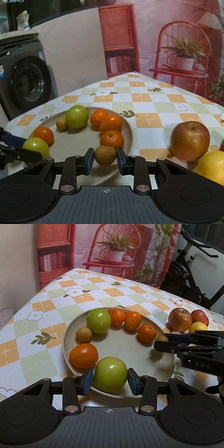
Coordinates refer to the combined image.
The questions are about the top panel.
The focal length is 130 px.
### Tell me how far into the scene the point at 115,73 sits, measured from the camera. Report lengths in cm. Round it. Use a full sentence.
The range from the camera to the point at 115,73 is 81 cm.

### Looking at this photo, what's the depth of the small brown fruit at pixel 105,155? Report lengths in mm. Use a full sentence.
From the viewpoint of this photo, the small brown fruit at pixel 105,155 is 130 mm away.

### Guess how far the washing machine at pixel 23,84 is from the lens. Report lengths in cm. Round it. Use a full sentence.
The washing machine at pixel 23,84 sits 94 cm from the camera.

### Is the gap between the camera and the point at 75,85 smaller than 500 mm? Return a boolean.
False

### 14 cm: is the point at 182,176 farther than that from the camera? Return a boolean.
False

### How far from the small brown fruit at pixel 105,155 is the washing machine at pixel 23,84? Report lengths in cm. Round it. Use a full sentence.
A straight line from the washing machine at pixel 23,84 to the small brown fruit at pixel 105,155 would be 117 cm long.

